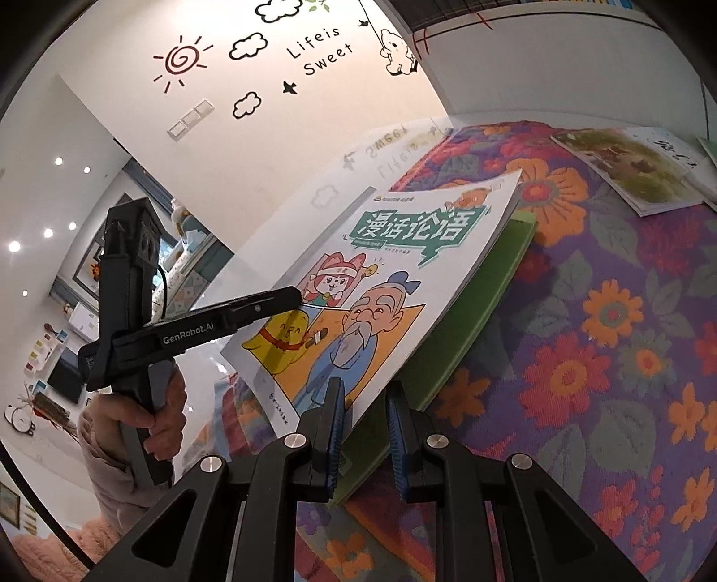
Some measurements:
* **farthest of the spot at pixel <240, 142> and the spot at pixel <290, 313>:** The spot at pixel <240, 142>.
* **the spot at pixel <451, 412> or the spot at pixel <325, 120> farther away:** The spot at pixel <325, 120>.
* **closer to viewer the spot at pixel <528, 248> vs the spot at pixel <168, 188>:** The spot at pixel <528, 248>.
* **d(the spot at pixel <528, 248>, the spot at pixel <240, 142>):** 144.4 cm.
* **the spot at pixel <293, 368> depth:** 16.8 cm.
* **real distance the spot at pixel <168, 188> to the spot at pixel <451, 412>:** 145.5 cm.
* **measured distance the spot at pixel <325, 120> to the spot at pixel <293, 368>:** 159.8 cm.
